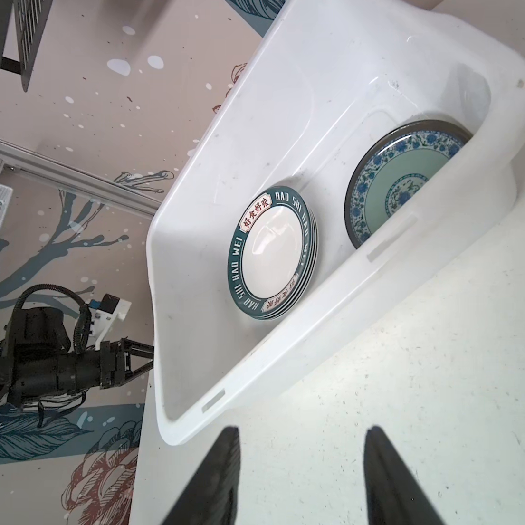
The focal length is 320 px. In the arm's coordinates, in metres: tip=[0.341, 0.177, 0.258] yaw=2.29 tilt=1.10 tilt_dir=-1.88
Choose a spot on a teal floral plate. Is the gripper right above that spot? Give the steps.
Teal floral plate: at (408, 155)
Going straight down, the gripper lands at: (515, 414)
Gap right in the image ≈ -0.041 m
Gap up in the image ≈ 0.246 m
Image right, in the arm's axes = (cos(yaw), sin(yaw)) = (cos(2.29), sin(2.29)) = (-0.659, 0.752)
Image up, in the arm's axes = (-sin(yaw), cos(yaw)) = (-0.752, -0.659)
Move = gap right × image right + gap up × image up = -0.041 × (-0.659, 0.752) + 0.246 × (-0.752, -0.659) = (-0.158, -0.193) m
Goal = tip + move = (0.341, 0.177) + (-0.158, -0.193) = (0.183, -0.016) m
Length of the move = √((-0.158)² + (-0.193)²) = 0.249 m
Lined up (within 0.02 m)? 0.249 ≥ 0.02, so no
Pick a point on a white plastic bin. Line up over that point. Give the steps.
White plastic bin: at (361, 64)
Going straight down, the gripper lands at: (515, 414)
Gap right in the image ≈ -0.071 m
Gap up in the image ≈ 0.381 m
Image right, in the arm's axes = (cos(yaw), sin(yaw)) = (cos(2.29), sin(2.29)) = (-0.659, 0.752)
Image up, in the arm's axes = (-sin(yaw), cos(yaw)) = (-0.752, -0.659)
Move = gap right × image right + gap up × image up = -0.071 × (-0.659, 0.752) + 0.381 × (-0.752, -0.659) = (-0.240, -0.304) m
Goal = tip + move = (0.341, 0.177) + (-0.240, -0.304) = (0.101, -0.127) m
Length of the move = √((-0.240)² + (-0.304)²) = 0.387 m
Lined up already (within 0.02 m)? 0.387 ≥ 0.02, so no
